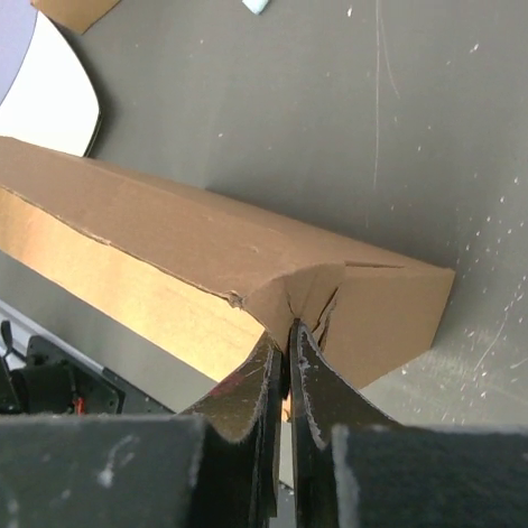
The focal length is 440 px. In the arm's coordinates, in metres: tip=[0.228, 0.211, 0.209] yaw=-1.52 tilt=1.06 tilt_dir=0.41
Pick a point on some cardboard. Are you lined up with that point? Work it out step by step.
Cardboard: pixel (201, 269)
Going straight down, the gripper lands at: (378, 326)
Offset right in the image ≈ -0.015 m
Offset up in the image ≈ 0.020 m
Image right, in the arm's axes = (cos(yaw), sin(yaw)) = (cos(-1.52), sin(-1.52)) = (0.051, -0.999)
Image up, in the arm's axes = (-sin(yaw), cos(yaw)) = (0.999, 0.051)
Move = offset right × image right + offset up × image up = -0.015 × (0.051, -0.999) + 0.020 × (0.999, 0.051) = (0.019, 0.016) m
Goal = tip + move = (0.228, 0.211) + (0.019, 0.016) = (0.247, 0.227) m
Length of the move = √(0.019² + 0.016²) = 0.025 m
Lined up (within 0.02 m)? 0.025 ≥ 0.02, so no
